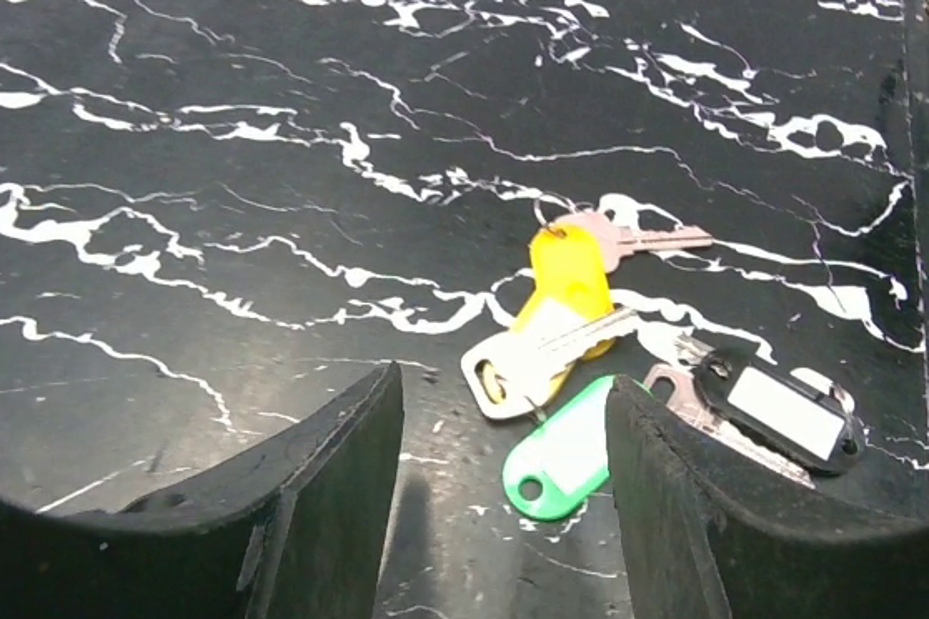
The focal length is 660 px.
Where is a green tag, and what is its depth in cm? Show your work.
Position in the image: (561, 463)
Opposite edges: (546, 420), (600, 483)
Apparent span = √((600 - 546)² + (483 - 420)²) = 83 px
Actual span ≈ 2.2 cm
Depth = focal length · actual span / apparent span = 660 · 2.2 / 83 = 17.5 cm
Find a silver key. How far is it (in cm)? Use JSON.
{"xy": [618, 240], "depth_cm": 21.6}
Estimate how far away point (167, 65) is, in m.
0.262
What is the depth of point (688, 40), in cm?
27.8
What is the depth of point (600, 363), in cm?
19.3
